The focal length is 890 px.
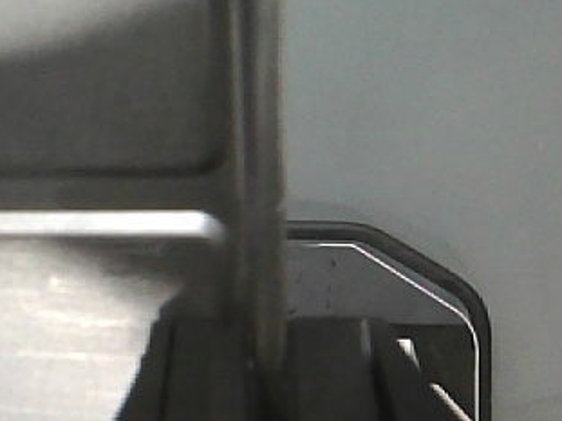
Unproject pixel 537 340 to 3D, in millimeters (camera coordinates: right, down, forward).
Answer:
(288, 145, 1037)

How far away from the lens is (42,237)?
13.2 centimetres

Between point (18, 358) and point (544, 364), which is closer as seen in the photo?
point (18, 358)

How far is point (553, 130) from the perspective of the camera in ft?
3.001

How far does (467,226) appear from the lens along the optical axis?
0.959m

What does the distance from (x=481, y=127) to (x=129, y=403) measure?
859 mm

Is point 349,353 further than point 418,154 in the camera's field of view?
No

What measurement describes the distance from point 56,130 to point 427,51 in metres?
0.822

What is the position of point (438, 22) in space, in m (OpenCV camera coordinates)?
(0.162, -0.194, 0.915)

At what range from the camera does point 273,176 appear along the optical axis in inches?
5.28

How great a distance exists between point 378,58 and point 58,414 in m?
0.827

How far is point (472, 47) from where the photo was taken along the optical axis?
912 millimetres

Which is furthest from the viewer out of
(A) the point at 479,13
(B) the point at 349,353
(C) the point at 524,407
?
(C) the point at 524,407

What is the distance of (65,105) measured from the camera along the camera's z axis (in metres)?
0.135

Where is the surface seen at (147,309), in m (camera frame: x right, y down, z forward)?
(-0.021, 0.015, 0.141)

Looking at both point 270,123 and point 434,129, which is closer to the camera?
point 270,123

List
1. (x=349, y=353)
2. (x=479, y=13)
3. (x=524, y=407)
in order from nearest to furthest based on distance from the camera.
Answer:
(x=349, y=353), (x=479, y=13), (x=524, y=407)

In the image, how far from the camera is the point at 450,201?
3.121 feet

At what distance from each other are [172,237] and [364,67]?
32.32 inches

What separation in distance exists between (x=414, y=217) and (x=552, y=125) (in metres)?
0.173

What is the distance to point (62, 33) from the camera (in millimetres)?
132

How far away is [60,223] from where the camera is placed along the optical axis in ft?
0.439

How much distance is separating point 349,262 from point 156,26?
3.435 ft
